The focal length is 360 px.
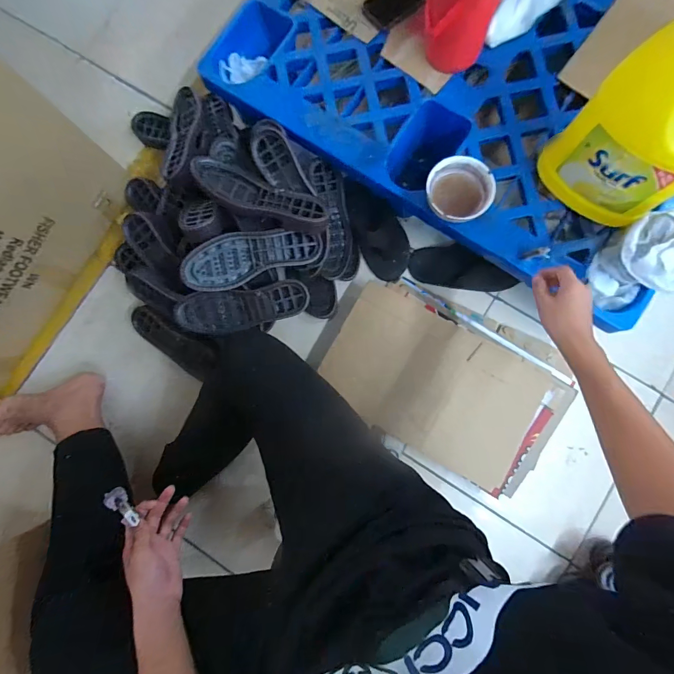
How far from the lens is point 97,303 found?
82.8cm

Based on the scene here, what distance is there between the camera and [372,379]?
733 mm

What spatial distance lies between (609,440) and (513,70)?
0.727 m

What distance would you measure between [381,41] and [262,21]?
0.855ft

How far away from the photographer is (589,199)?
61.6 centimetres

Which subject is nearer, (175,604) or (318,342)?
(175,604)

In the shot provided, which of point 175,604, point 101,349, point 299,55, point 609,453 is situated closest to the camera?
point 609,453

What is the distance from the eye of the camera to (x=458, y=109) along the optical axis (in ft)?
2.308

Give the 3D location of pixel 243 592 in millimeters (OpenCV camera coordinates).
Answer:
(-119, 326, 454)

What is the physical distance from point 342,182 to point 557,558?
2.883 ft

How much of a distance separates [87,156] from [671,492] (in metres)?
1.033

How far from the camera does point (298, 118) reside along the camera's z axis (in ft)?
2.335

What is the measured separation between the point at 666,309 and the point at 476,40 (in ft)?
2.275

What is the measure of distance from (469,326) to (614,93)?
0.419 metres

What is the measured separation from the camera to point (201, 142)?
0.733 m

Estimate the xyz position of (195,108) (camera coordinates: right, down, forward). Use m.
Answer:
(-0.294, -0.473, 0.740)

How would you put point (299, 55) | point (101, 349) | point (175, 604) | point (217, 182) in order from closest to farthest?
point (175, 604) < point (217, 182) < point (299, 55) < point (101, 349)

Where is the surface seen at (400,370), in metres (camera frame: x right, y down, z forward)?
(0.130, 0.069, 0.733)

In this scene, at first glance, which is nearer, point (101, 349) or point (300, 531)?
point (300, 531)

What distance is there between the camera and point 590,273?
2.218 feet

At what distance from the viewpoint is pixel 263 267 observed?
0.664 meters

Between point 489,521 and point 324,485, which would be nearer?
point 324,485

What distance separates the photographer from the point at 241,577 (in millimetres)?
463
